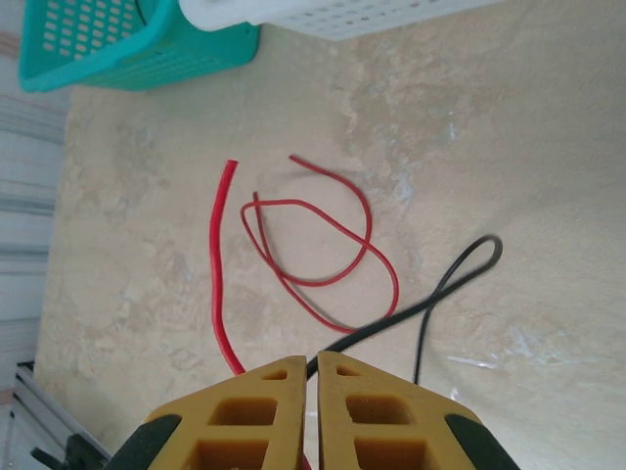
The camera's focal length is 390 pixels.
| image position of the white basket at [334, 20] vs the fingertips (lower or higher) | higher |
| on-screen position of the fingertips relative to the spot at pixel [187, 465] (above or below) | above |
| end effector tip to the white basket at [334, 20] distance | 206 mm |
